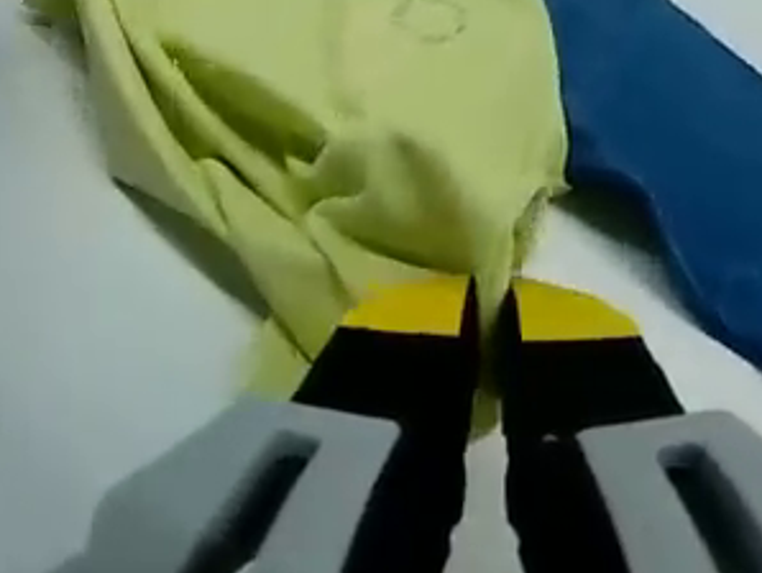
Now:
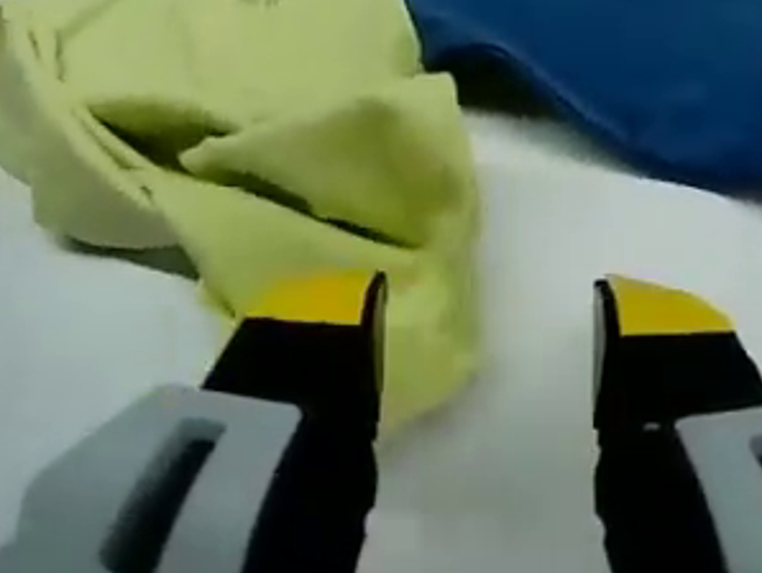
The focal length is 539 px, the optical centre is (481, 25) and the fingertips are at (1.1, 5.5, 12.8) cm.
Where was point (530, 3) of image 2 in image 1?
[665, 148]
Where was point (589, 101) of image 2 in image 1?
[684, 252]
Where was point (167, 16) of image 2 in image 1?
[315, 3]
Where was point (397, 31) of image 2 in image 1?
[550, 130]
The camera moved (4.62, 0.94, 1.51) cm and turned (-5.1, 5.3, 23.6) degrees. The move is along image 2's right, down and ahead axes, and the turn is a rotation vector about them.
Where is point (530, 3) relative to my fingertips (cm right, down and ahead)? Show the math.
Same point in image 1: (665, 148)
Lens distortion: too large to triangulate
Depth ≈ 20.0 cm
Right of the camera = (x - centre x) · depth / focal length = (530 - 481) · 20.0 / 539 = 1.8 cm
Down from the camera = (y - centre y) · depth / focal length = (3 - 25) · 20.0 / 539 = -0.8 cm
From the fingertips = (right, down, depth) - fingertips = (1.8, -0.8, 20.0) - (1.1, 5.5, 12.8) = (0.7, -6.3, 7.2) cm
Between the fingers? no
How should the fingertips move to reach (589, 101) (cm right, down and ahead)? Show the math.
Same point in image 1: (684, 252)
Lens distortion: too large to triangulate
Depth ≈ 16.9 cm
Right of the camera = (x - centre x) · depth / focal length = (589 - 481) · 16.9 / 539 = 3.4 cm
Down from the camera = (y - centre y) · depth / focal length = (101 - 25) · 16.9 / 539 = 2.4 cm
From the fingertips = (right, down, depth) - fingertips = (3.4, 2.4, 16.9) - (1.1, 5.5, 12.8) = (2.3, -3.1, 4.1) cm
Between the fingers? no
